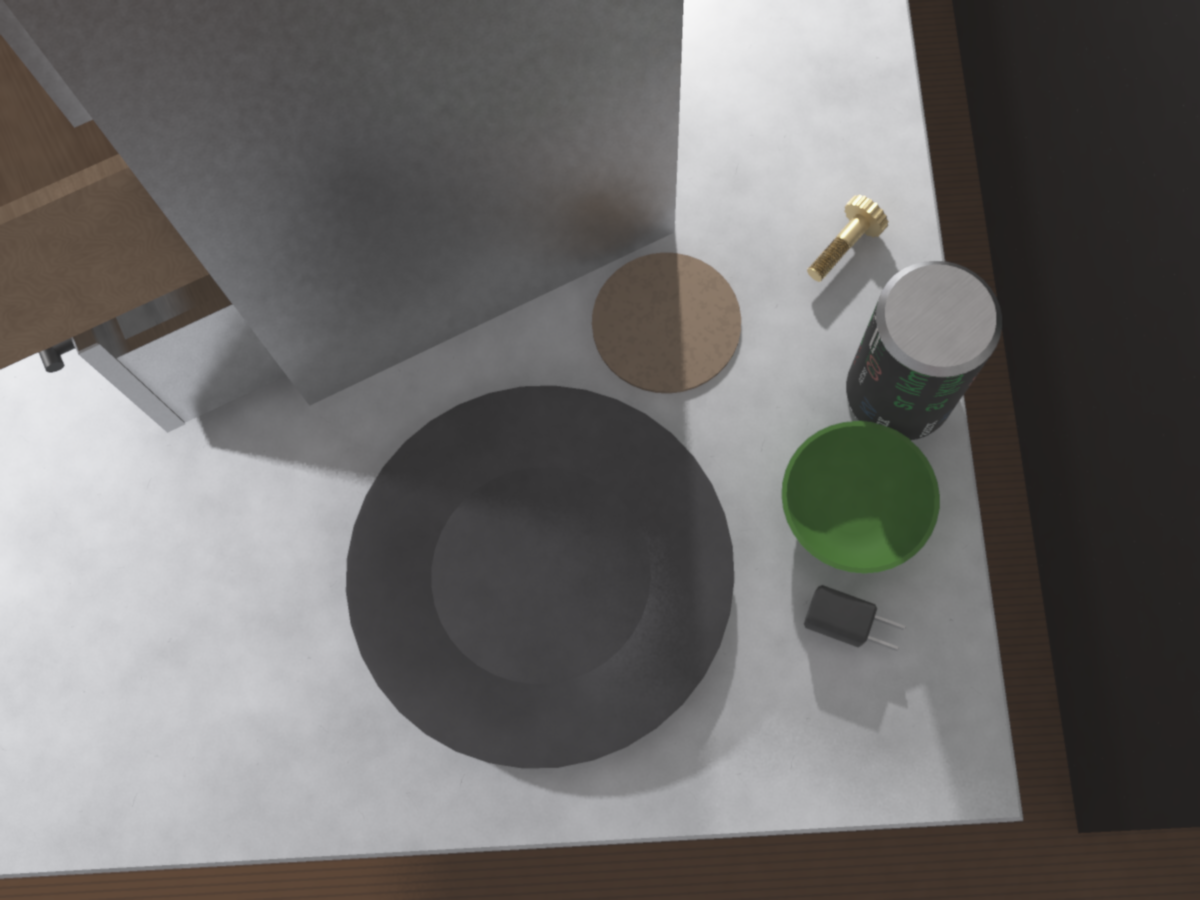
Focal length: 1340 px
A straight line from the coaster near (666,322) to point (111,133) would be 39.3 centimeters long.
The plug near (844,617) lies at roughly 75.8 centimeters from the camera.
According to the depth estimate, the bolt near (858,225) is 83.2 centimeters from the camera.
